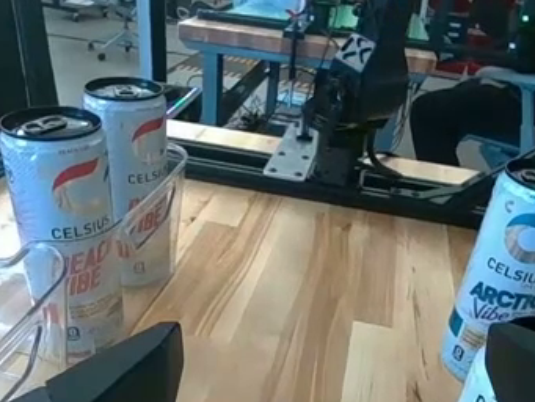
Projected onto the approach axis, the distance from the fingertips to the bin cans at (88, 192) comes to 19.9 cm.
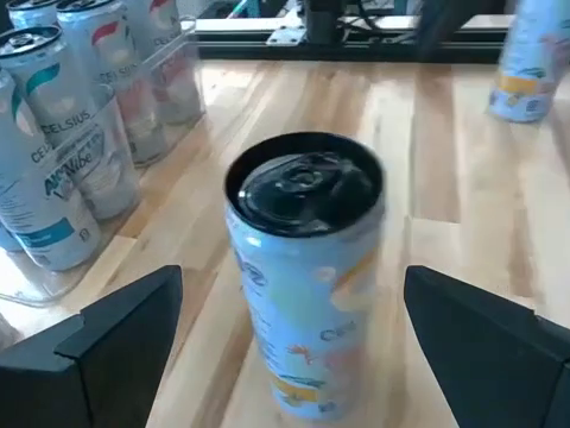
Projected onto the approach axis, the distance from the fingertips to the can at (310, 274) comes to 0.6 cm.
